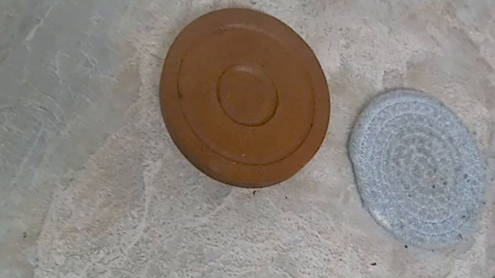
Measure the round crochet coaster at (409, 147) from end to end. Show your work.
Real size ≈ 10.6 cm
Edges: (397, 89), (439, 247)
Apparent size = √((439 - 397)² + (247 - 89)²) = 163 px
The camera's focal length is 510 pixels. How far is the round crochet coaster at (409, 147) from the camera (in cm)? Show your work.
Distance from the camera = focal length × real size / apparent size = 510 × 10.6 / 163 = 33.2 cm
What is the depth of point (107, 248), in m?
0.275
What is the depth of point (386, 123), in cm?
34.6
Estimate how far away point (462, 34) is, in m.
0.396
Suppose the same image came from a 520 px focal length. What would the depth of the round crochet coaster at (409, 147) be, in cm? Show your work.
Distance from the camera = focal length × real size / apparent size = 520 × 10.6 / 163 = 33.8 cm
